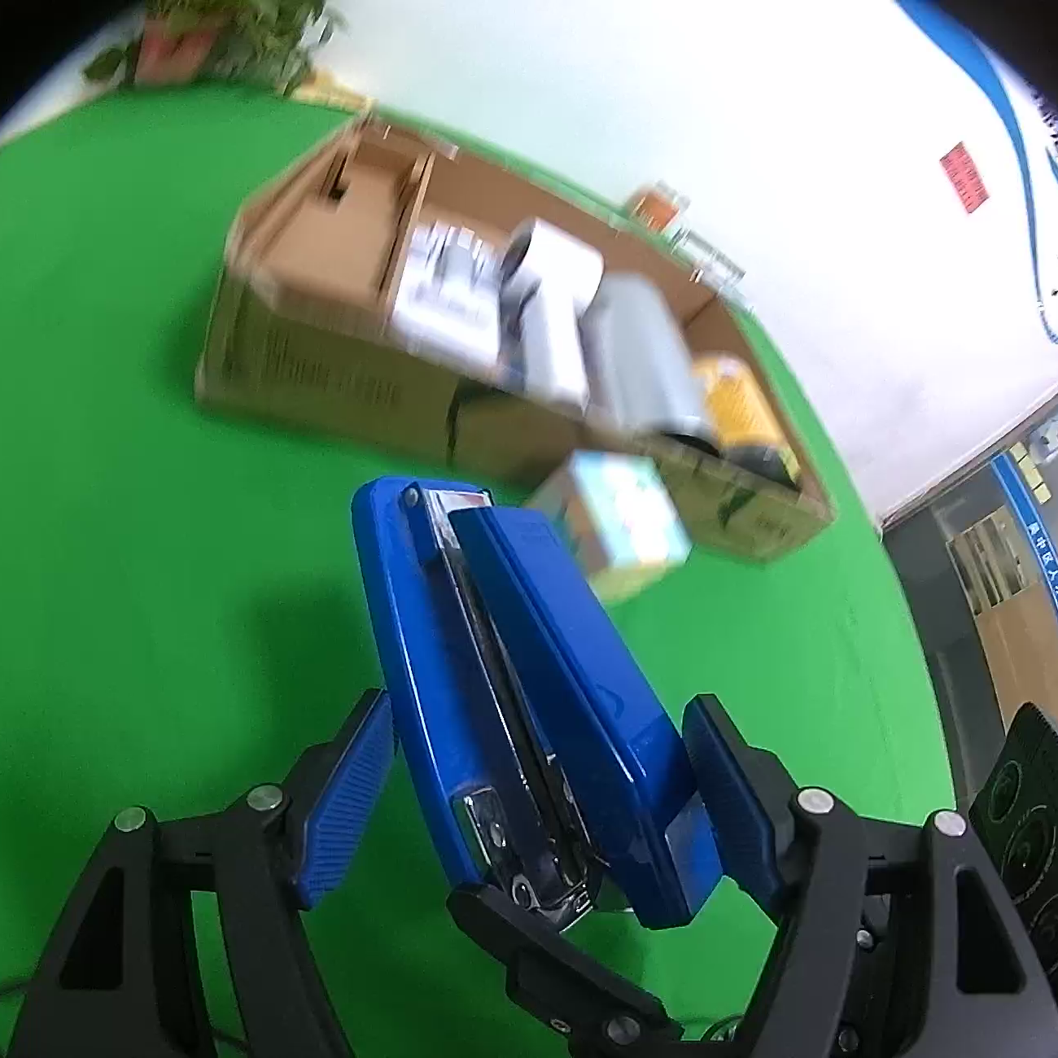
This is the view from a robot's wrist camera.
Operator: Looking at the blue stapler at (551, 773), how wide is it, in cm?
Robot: About 5.9 centimeters across.
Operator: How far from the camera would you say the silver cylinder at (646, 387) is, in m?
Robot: Close to 0.260 meters.
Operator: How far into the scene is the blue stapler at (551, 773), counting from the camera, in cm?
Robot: It's about 11.3 centimeters away.
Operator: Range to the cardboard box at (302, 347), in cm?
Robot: 18.2 centimeters.
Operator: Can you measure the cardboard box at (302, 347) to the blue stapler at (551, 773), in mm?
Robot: I get 188 millimeters.
